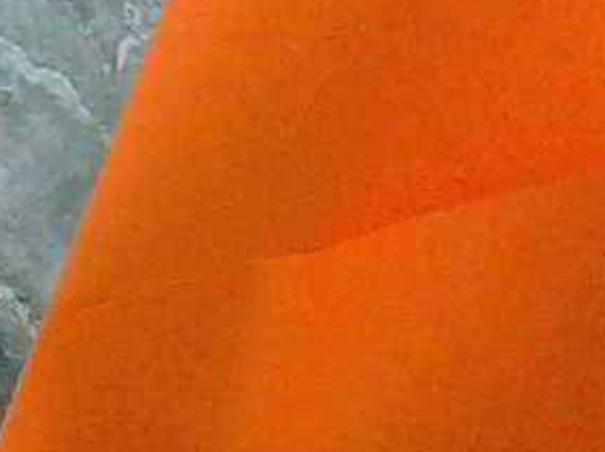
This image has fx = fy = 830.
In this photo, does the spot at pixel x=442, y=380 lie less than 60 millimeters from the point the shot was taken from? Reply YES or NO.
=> NO
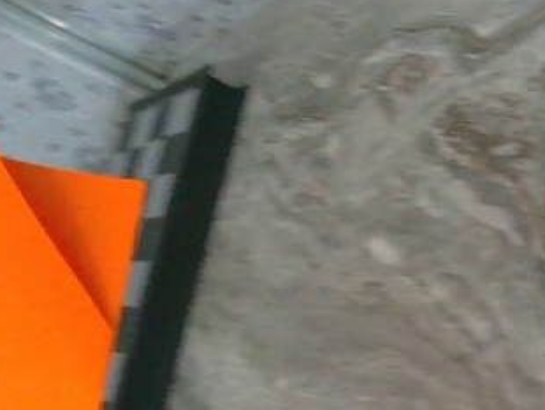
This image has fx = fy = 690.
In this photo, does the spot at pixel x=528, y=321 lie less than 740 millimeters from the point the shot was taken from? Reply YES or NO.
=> YES
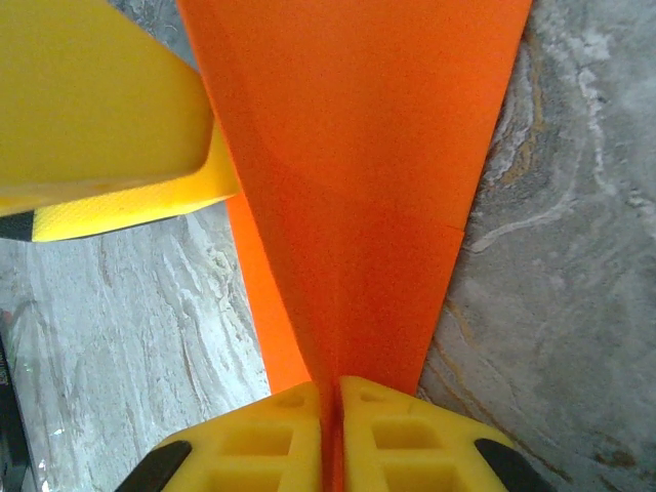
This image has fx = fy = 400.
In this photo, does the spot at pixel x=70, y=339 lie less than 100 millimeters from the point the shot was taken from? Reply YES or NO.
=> NO
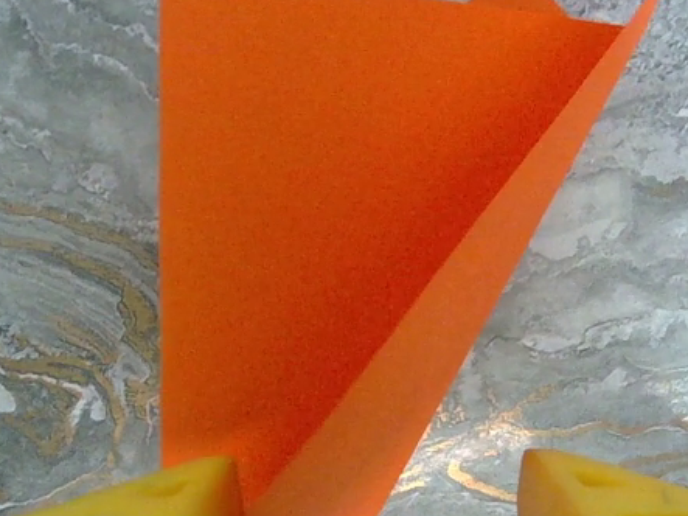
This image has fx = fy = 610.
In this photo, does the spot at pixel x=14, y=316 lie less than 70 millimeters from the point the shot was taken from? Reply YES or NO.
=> NO
